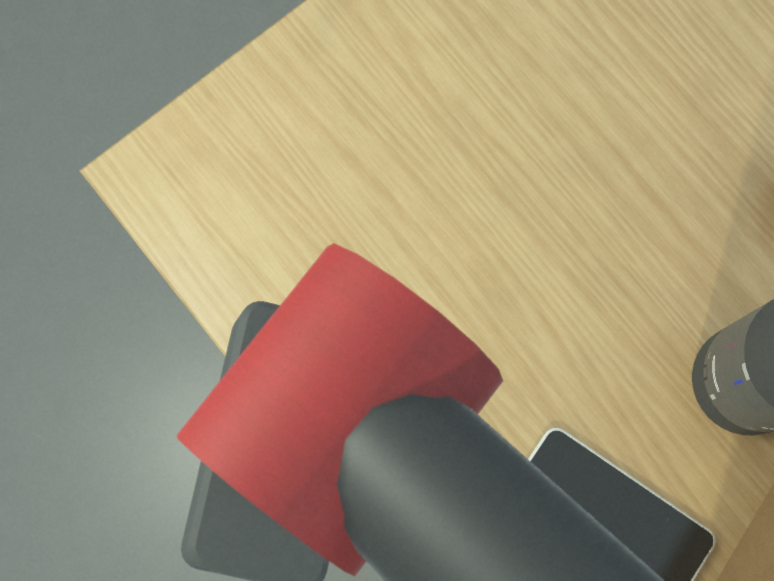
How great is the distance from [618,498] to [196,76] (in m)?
0.965

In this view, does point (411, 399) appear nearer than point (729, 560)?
Yes

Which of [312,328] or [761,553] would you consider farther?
[761,553]

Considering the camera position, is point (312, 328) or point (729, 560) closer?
point (312, 328)

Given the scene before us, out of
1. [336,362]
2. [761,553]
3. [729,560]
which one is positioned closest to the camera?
[336,362]

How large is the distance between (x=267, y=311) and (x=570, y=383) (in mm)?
512

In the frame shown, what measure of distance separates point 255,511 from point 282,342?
0.146m

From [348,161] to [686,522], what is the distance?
392mm

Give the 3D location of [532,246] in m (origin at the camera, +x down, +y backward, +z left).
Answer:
(-0.036, -1.039, -0.118)

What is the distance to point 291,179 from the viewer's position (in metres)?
1.050

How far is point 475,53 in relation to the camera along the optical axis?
42.06 inches

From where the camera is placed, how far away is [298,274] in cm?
103.6

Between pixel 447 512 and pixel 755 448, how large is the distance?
694mm

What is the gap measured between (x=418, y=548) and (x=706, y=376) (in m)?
0.639

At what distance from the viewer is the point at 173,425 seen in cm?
164.7

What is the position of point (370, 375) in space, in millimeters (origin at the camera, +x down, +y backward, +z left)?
(26, -397, 5)

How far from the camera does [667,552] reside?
3.239 ft

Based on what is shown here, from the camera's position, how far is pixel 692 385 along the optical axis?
1.018m

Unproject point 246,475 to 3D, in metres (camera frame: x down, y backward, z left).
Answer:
(0.056, -0.391, 0.043)

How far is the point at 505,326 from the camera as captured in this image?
3.370 ft

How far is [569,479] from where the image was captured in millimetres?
997

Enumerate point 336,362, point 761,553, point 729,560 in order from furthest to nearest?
point 729,560 > point 761,553 > point 336,362

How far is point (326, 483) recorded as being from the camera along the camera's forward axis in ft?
1.290
